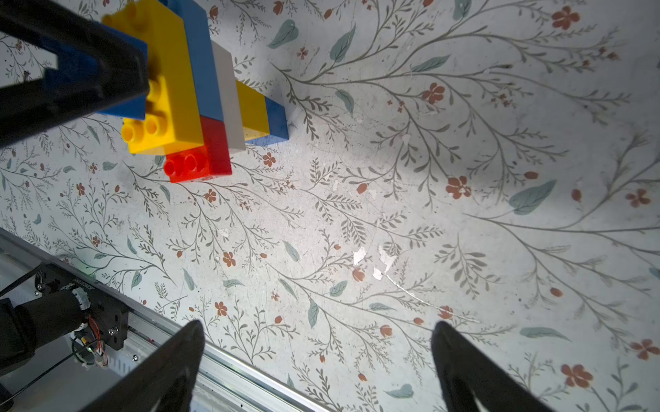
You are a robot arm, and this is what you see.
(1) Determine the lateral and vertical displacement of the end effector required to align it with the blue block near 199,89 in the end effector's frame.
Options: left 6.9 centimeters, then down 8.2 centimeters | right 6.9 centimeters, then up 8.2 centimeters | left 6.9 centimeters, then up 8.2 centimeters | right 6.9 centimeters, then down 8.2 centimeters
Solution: left 6.9 centimeters, then up 8.2 centimeters
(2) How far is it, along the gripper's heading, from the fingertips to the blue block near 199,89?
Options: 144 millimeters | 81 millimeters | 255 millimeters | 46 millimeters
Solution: 81 millimeters
